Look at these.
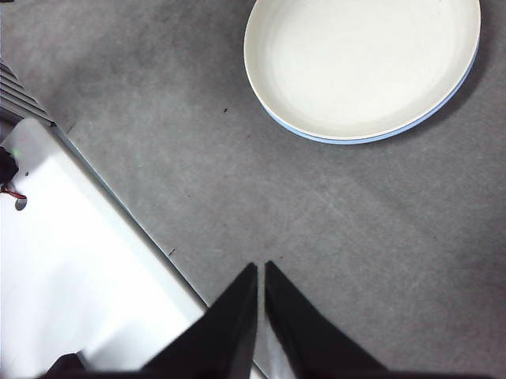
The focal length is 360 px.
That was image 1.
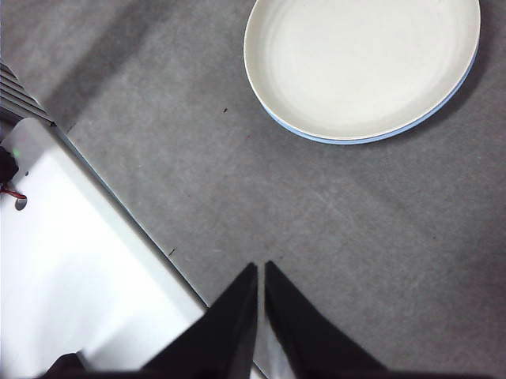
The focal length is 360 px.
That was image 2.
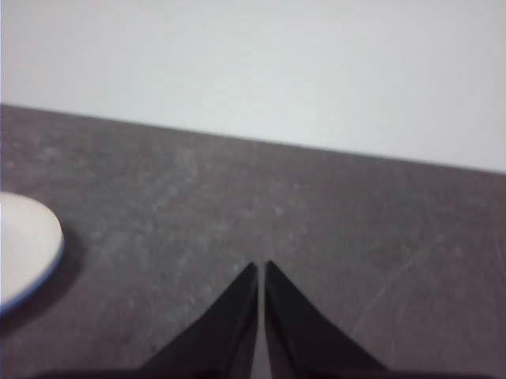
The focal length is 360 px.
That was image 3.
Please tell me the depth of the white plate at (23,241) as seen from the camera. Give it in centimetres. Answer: 36.7 centimetres.
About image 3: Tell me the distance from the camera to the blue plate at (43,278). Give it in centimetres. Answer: 31.1 centimetres.
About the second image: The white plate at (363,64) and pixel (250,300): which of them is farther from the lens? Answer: The white plate at (363,64).
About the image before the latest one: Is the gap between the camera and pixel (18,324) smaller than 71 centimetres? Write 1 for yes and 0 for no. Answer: 1
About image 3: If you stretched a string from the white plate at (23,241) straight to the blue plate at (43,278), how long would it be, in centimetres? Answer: 8.2 centimetres.
